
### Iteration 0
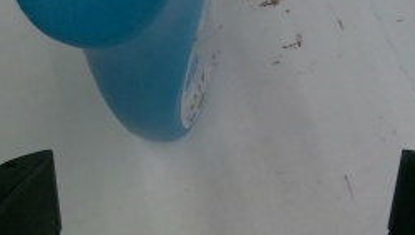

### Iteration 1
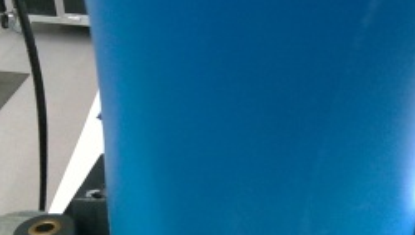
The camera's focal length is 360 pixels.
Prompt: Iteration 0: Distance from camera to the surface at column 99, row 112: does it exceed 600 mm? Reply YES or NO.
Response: NO

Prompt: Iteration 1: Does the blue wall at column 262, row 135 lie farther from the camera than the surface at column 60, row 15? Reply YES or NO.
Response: NO

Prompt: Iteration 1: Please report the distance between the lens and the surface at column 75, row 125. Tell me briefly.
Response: The camera is 1420 mm from the surface at column 75, row 125.

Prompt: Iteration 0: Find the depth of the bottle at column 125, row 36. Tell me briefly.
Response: About 94 mm from the camera.

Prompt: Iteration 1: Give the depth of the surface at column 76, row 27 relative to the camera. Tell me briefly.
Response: It's roughly 2215 mm from the lens.

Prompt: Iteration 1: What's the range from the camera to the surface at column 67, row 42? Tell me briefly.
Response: The surface at column 67, row 42 sits about 2033 mm away.

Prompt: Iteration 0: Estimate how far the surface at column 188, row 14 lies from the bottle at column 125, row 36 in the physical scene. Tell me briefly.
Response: Approximately 36 mm.

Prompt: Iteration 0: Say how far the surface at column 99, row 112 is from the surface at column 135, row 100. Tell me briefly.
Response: ~93 mm

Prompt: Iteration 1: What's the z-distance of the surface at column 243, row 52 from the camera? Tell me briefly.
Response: Looks like 41 mm.

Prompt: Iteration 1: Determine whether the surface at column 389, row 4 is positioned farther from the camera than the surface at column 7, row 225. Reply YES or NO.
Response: NO

